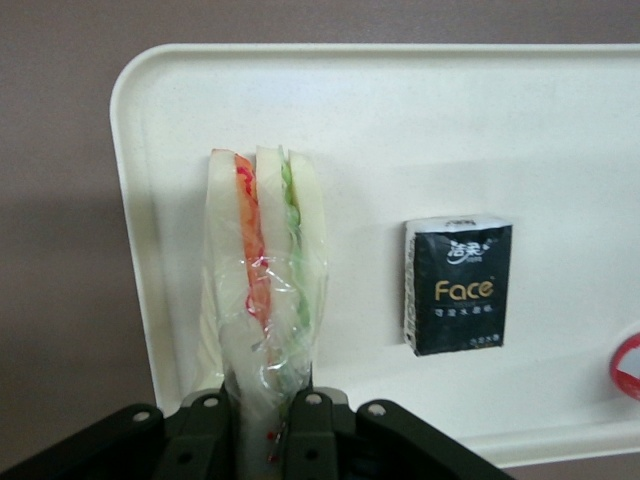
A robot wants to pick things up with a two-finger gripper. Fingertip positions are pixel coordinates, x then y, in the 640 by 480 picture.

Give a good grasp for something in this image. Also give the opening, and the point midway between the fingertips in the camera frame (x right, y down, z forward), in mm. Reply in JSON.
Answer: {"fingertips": [[388, 288], [513, 277]], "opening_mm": 80, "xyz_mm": [78, 23, 235]}

